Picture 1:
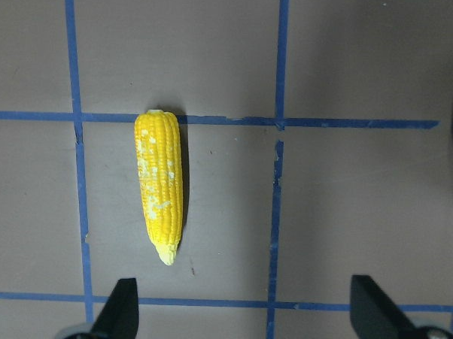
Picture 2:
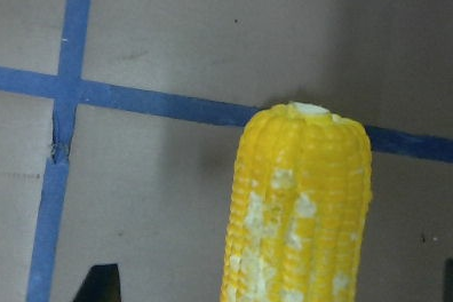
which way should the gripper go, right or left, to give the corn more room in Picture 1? right
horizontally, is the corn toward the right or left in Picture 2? right
